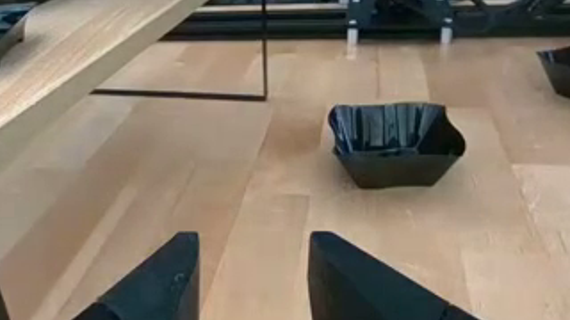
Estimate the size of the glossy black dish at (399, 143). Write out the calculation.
Actual size ≈ 8.7 cm
Edge pixels: (334, 147), (464, 143)
Apparent size = sqrt((464 - 334)^2 + (147 - 143)^2) = 130 px
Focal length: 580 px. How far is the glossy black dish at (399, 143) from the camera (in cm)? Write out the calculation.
Depth = focal length * actual size / apparent size = 580 * 8.7 / 130 = 38.8 cm
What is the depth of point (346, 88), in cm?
57.8
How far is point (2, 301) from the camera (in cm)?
20.4
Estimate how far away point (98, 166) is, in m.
0.482
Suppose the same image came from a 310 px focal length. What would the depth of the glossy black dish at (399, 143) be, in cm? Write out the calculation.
Depth = focal length * actual size / apparent size = 310 * 8.7 / 130 = 20.7 cm
